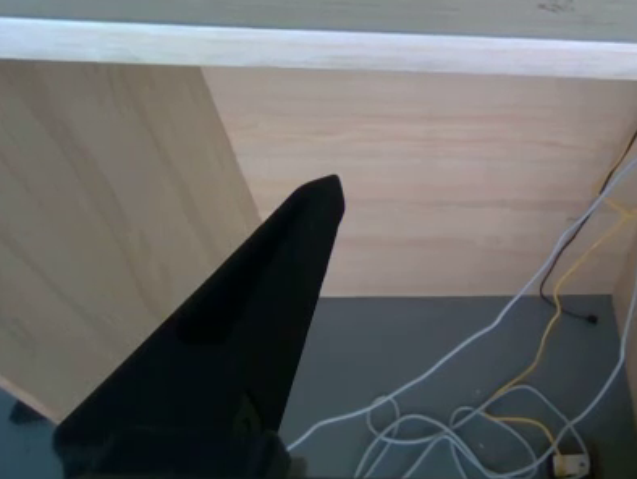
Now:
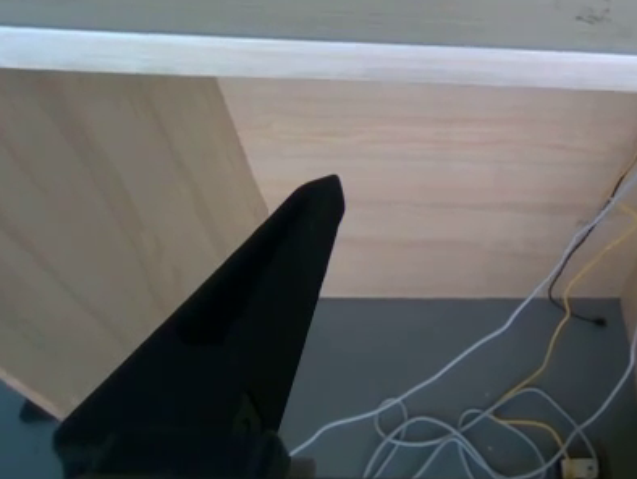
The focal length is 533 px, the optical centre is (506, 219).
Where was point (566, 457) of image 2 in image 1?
[557, 453]
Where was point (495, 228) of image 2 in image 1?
[485, 226]
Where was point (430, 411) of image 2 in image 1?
[422, 409]
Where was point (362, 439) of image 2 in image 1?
[354, 437]
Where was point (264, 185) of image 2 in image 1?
[253, 184]
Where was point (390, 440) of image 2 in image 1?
[382, 438]
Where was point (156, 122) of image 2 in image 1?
[142, 120]
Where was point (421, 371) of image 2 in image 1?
[412, 369]
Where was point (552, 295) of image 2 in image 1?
[543, 292]
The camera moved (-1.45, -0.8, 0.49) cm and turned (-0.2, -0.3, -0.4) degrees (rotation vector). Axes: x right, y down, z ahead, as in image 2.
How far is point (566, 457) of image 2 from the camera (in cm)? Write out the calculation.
Match in image 1: (557, 453)
Lens distortion: small
Without the rotation = (557, 453) rotated by (0.2, 0.3, 0.4) degrees = (558, 451)
Parallax in x = 558 - 566 = -8 px, too small to triangulate
Depth ≈ 102.4 cm
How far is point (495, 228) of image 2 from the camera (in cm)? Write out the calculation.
Match in image 1: (485, 226)
Lens distortion: small
Without the rotation = (485, 226) rotated by (0.2, 0.3, 0.4) degrees = (488, 224)
Parallax in x = 488 - 495 = -7 px, too small to triangulate
Depth ≈ 104.7 cm
